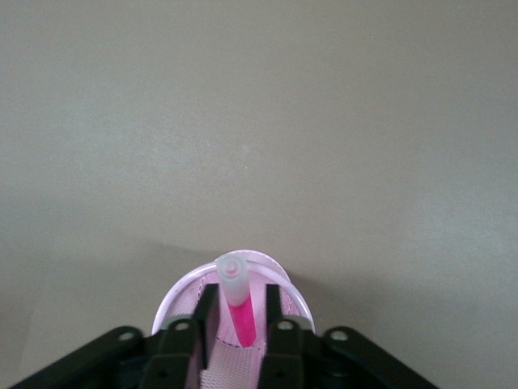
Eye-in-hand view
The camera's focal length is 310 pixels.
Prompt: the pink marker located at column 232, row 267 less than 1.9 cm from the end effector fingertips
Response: nope

